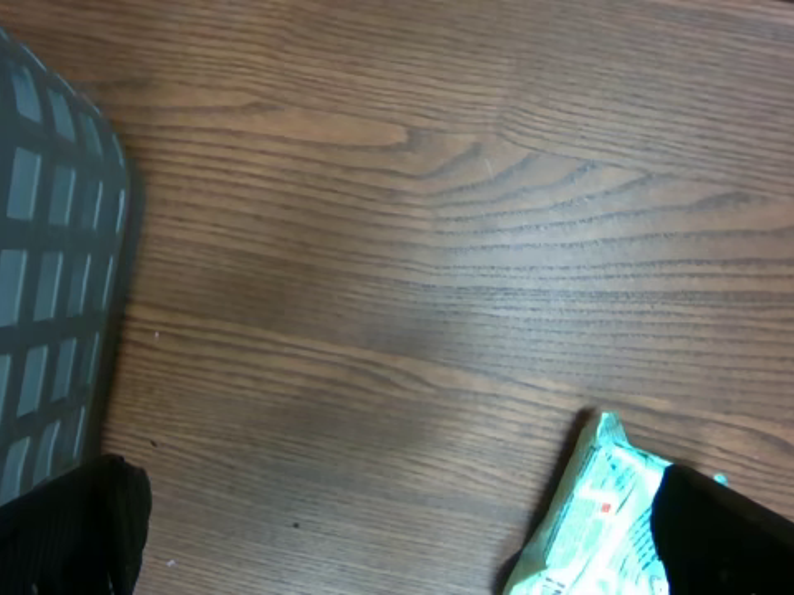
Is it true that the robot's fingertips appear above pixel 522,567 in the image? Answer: Yes.
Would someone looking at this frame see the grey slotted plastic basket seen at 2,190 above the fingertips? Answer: Yes.
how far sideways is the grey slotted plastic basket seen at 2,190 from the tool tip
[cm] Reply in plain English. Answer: 12.1 centimetres left to line up with the grey slotted plastic basket seen at 2,190.
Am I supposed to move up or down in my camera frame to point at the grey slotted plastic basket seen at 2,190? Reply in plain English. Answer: Up, toward the grey slotted plastic basket seen at 2,190.
